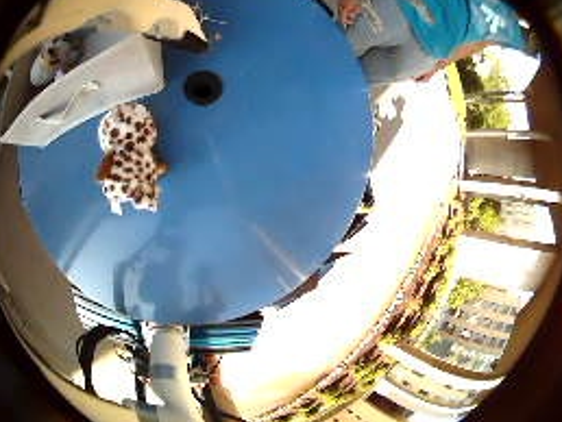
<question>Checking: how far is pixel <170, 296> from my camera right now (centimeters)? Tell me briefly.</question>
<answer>It's 30 cm away.</answer>
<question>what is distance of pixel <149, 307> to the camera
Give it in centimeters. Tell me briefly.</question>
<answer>It's 28 cm away.</answer>
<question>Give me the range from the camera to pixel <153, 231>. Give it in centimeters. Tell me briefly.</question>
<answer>Its depth is about 26 cm.</answer>
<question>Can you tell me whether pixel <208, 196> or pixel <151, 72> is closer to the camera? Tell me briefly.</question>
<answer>Pixel <151, 72>, by the look of it.</answer>
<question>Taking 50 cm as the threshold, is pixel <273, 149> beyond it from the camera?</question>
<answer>No.</answer>
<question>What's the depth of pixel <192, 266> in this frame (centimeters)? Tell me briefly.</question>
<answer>Close to 31 cm.</answer>
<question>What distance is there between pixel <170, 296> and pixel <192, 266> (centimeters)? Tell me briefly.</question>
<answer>It's about 10 cm.</answer>
